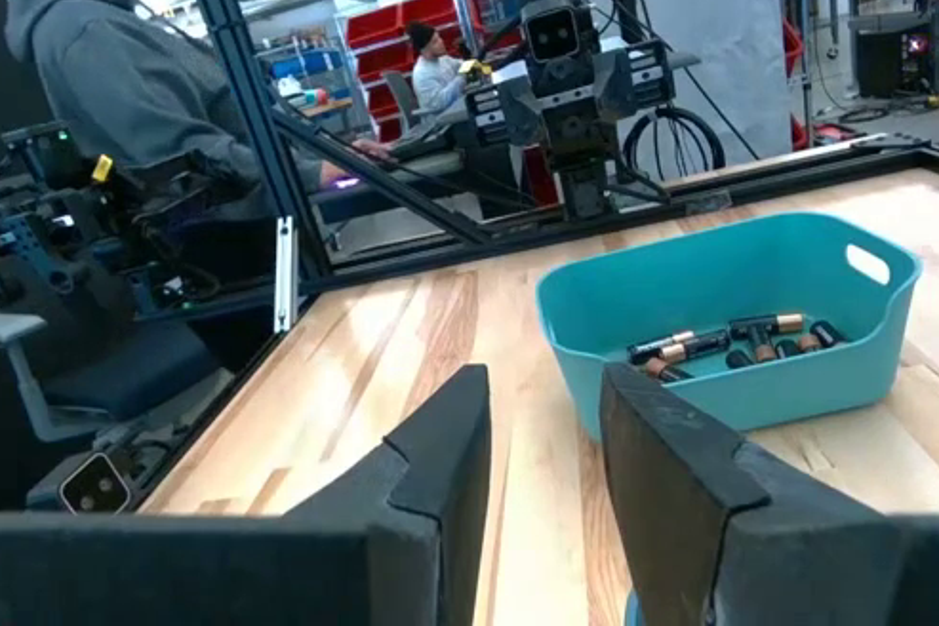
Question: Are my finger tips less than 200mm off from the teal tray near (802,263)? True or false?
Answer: false

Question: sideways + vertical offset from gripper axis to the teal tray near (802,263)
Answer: right: 209mm, down: 76mm

